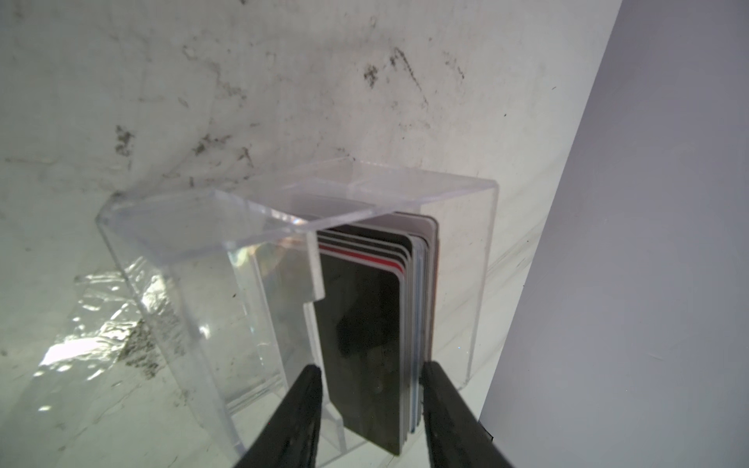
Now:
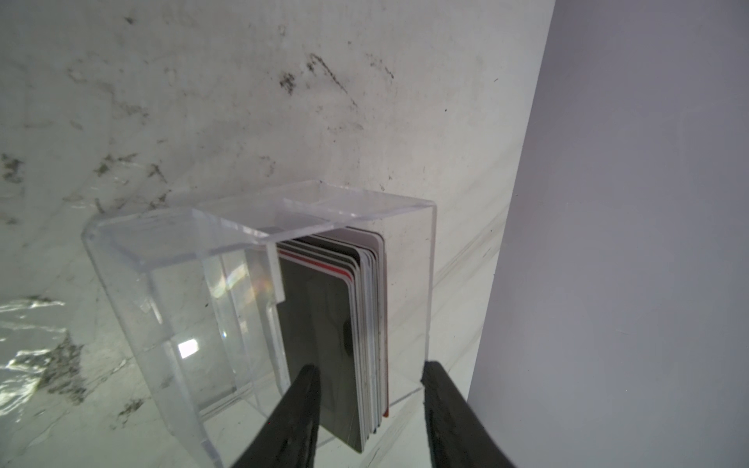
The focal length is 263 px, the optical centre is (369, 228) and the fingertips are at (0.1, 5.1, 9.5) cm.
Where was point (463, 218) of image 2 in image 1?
[504, 226]
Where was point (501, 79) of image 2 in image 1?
[558, 88]
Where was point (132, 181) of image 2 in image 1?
[223, 163]
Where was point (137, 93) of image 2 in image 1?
[239, 75]
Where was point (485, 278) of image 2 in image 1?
[515, 289]
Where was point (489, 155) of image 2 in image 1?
[537, 164]
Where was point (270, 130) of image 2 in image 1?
[350, 122]
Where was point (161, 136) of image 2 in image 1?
[254, 120]
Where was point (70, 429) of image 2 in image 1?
[140, 402]
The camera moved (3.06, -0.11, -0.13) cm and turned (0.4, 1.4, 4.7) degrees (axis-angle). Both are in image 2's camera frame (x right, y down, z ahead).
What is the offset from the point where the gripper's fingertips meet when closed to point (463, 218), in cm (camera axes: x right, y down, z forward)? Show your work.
Match in image 1: (504, 226)
Lens distortion: small
With the camera's turn undone = (504, 226) rotated by (-0.4, -1.4, -4.7) degrees = (495, 217)
Disparity in x = 495 - 463 = 32 px
Pixels from centre = 495 - 369 = 126 px
Depth = (focal length * move right - pixels from centre * move ahead) / disparity = (263 * 3.06 - 126 * (-0.13)) / 32 = (804.78 - (-16.38)) / 32 = 821.16 / 32 = 25.7 cm
Right of the camera = (x - centre x) * depth / focal length = (463 - 369) * 25.7 / 263 = 9.2 cm
Down from the camera = (y - centre y) * depth / focal length = (218 - 228) * 25.7 / 263 = -1.0 cm
From the fingertips = (right, down, depth) - fingertips = (9.2, -1.0, 25.7) - (0.1, 5.1, 9.5) = (9.1, -6.1, 16.2) cm
Between the fingers? no
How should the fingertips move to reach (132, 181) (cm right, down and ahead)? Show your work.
Match in image 1: (223, 163)
Lens distortion: small
With the camera's turn undone = (223, 163) rotated by (-0.4, -1.4, -4.7) degrees = (210, 177)
Disparity in x = 210 - 132 = 78 px
Pixels from centre = 210 - 369 = -159 px
Depth = (focal length * move right - pixels from centre * move ahead) / disparity = (263 * 3.06 - (-159) * (-0.13)) / 78 = (804.78 - 20.67) / 78 = 784.11 / 78 = 10.1 cm
Right of the camera = (x - centre x) * depth / focal length = (132 - 369) * 10.1 / 263 = -9.1 cm
Down from the camera = (y - centre y) * depth / focal length = (181 - 228) * 10.1 / 263 = -1.8 cm
From the fingertips = (right, down, depth) - fingertips = (-9.1, -1.8, 10.1) - (0.1, 5.1, 9.5) = (-9.2, -6.9, 0.6) cm
Between the fingers? no
